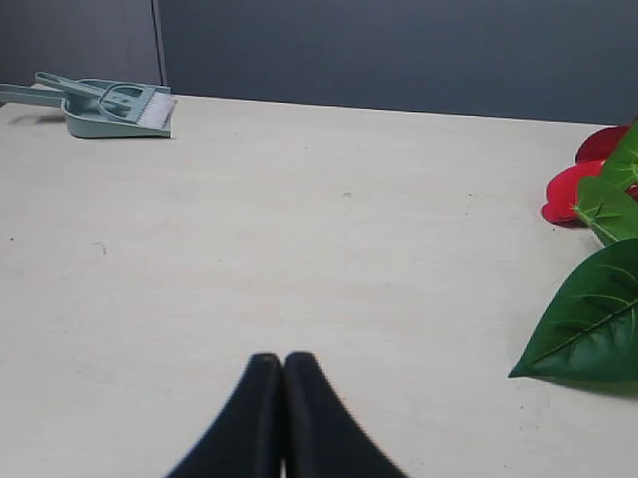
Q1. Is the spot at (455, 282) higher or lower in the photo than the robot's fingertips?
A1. higher

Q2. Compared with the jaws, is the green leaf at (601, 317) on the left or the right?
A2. right

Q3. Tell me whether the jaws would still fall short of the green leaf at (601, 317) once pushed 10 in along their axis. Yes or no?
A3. no

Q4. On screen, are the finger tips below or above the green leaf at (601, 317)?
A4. below

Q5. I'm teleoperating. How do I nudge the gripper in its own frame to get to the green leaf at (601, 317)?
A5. right 7.3 in, down 3.4 in and forward 7.8 in

